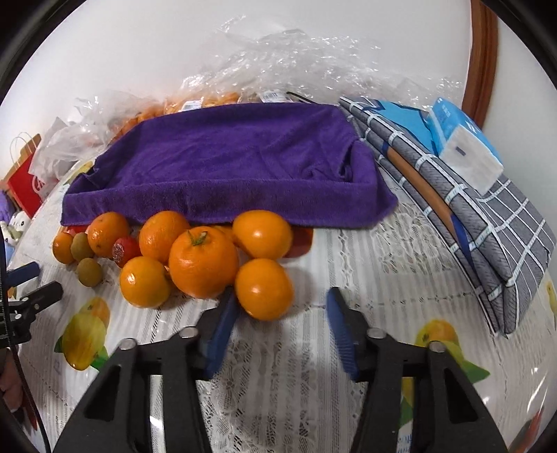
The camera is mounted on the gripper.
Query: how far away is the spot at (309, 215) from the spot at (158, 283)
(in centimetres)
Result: ~10.7 centimetres
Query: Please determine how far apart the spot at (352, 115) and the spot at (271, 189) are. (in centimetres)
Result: ~18.8 centimetres
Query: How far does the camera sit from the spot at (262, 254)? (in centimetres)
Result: ~12.4 centimetres
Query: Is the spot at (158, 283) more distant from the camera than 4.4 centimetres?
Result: Yes
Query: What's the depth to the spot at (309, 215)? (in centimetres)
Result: ~14.7 centimetres
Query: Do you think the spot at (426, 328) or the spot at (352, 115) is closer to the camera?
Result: The spot at (426, 328)
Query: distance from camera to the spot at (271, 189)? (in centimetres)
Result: ~13.8 centimetres
